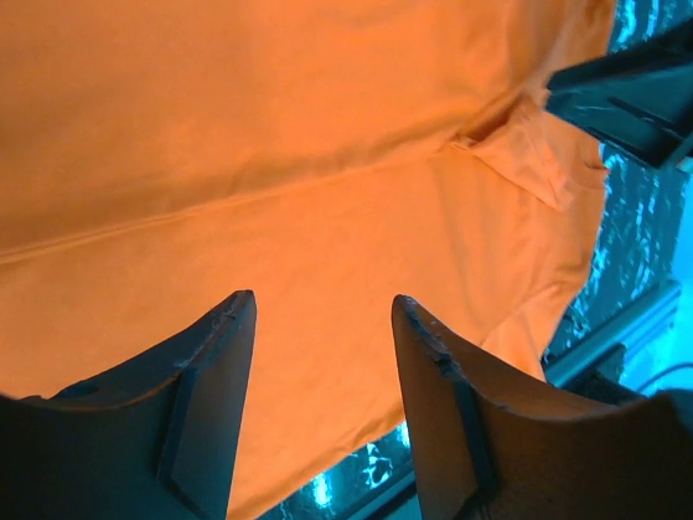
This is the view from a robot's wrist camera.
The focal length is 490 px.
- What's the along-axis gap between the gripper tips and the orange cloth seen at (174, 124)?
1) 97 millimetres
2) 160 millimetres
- 1)
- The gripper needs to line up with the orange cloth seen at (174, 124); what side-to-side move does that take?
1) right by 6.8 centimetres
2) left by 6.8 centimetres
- 2)
